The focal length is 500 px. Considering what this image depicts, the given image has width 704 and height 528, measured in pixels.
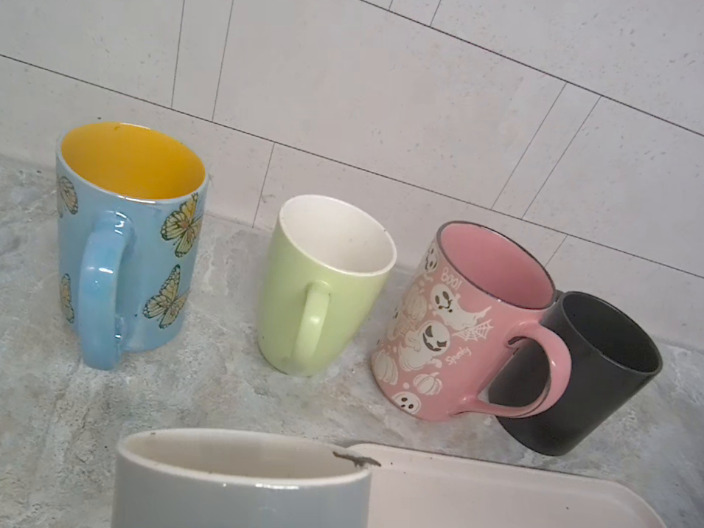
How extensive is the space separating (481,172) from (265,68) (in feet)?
0.764

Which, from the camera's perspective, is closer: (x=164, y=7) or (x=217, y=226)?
(x=164, y=7)

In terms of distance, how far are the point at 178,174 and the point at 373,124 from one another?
0.229 metres

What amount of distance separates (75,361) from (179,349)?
7.0 centimetres

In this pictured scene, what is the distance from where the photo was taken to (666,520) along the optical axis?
403 millimetres

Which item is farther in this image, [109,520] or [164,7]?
[164,7]

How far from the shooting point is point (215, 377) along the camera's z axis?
1.099 ft

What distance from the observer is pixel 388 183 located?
53.2cm

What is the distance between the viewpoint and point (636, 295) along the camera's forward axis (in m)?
0.647

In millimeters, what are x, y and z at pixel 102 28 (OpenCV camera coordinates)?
(-209, -179, 423)

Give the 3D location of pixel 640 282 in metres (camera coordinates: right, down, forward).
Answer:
(0.338, 0.028, 0.637)

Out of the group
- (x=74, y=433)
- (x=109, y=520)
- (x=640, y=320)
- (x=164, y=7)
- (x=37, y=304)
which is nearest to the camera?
(x=109, y=520)

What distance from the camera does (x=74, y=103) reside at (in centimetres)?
44.9

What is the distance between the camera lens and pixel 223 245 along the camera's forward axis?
17.95 inches

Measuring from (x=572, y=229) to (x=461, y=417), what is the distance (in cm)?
28.0

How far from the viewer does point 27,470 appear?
0.236 m

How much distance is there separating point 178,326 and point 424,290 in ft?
0.574

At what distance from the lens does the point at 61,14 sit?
414 mm

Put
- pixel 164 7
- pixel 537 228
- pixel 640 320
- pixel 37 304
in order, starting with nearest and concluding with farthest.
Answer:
1. pixel 37 304
2. pixel 164 7
3. pixel 537 228
4. pixel 640 320

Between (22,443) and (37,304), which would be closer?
(22,443)

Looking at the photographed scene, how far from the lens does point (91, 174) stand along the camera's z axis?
0.304 metres

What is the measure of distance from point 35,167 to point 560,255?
56.8 cm

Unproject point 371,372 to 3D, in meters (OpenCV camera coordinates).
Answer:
(0.014, 0.086, 0.402)
